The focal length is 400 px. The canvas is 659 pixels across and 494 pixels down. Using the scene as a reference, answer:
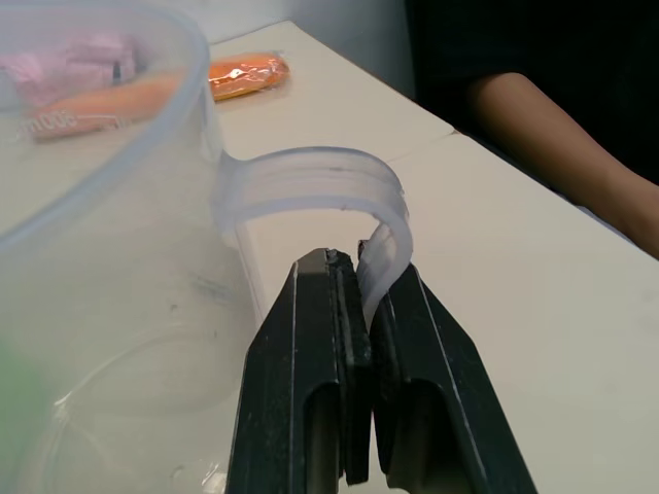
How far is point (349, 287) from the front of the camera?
0.228ft

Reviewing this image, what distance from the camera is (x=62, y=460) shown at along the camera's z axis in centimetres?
14.5

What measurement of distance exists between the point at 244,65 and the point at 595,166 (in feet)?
1.222

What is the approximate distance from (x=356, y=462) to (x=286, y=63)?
0.426 m

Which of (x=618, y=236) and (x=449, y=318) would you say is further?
(x=618, y=236)

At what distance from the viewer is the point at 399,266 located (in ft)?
0.225

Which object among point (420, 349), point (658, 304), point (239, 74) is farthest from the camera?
point (239, 74)

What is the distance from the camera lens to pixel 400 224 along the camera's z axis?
6.9 cm

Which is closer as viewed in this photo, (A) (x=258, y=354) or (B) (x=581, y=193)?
(A) (x=258, y=354)

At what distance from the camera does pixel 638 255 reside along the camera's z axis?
0.193 m

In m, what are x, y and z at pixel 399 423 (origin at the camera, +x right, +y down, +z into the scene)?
(0.010, 0.027, 0.059)

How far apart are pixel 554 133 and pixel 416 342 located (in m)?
0.475

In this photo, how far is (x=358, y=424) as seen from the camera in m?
0.061

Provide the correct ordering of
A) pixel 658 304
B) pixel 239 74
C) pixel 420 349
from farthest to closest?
1. pixel 239 74
2. pixel 658 304
3. pixel 420 349

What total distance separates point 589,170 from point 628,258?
275 mm

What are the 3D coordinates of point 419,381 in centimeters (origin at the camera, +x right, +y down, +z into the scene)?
(1.3, 1.9, 5.6)

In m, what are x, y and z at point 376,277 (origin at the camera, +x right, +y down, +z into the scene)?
(0.008, 0.006, 0.069)

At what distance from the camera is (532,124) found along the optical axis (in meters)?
0.460

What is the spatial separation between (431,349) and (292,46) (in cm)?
47.8

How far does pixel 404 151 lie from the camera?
283 millimetres

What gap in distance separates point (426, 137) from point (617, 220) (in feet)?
0.791

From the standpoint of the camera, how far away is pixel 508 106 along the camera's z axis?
1.565ft

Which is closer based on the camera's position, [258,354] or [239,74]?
[258,354]
